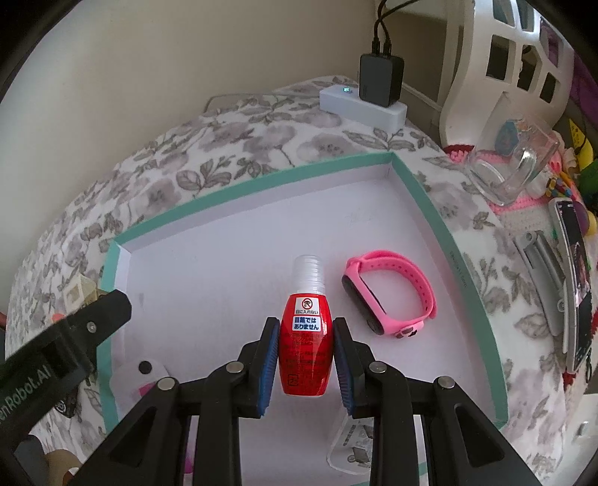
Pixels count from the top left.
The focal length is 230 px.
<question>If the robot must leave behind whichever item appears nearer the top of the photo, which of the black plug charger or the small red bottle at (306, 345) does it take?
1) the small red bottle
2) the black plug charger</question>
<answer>1</answer>
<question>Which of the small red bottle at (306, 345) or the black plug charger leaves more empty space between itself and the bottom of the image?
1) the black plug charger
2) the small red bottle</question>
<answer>1</answer>
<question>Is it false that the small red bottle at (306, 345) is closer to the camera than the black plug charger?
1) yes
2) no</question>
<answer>2</answer>
